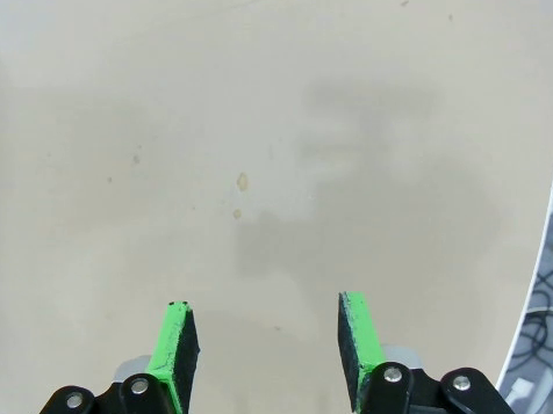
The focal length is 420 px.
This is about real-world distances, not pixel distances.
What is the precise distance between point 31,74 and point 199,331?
9.56 inches

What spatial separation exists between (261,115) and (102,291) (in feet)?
0.600

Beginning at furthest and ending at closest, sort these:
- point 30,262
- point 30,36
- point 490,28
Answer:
point 30,262 > point 30,36 > point 490,28

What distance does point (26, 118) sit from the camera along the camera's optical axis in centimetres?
28.7

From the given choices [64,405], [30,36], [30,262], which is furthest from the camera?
[30,262]

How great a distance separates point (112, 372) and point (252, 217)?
0.608 feet

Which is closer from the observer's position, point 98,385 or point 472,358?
point 472,358

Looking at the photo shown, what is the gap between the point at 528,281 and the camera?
28.5cm

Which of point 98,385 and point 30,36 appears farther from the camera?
point 98,385

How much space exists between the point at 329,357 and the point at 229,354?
7.7 cm

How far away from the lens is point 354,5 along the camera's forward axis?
0.258 metres

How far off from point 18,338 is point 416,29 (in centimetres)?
41.7

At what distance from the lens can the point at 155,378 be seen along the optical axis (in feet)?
0.331

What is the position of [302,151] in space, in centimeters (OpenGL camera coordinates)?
(1.7, 3.7, -27.8)

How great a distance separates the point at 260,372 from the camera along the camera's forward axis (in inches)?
12.18

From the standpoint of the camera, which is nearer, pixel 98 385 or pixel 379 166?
pixel 379 166

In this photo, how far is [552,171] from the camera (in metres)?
0.267

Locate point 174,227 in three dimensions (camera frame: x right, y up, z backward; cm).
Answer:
(-7.2, -1.5, -29.3)

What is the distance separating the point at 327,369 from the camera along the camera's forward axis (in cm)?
30.5

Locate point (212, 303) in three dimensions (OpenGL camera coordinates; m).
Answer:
(-0.047, -0.071, -0.301)

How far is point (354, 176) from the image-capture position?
0.278 m

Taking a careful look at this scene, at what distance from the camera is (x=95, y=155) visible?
0.288m

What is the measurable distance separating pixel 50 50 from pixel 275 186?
0.672ft
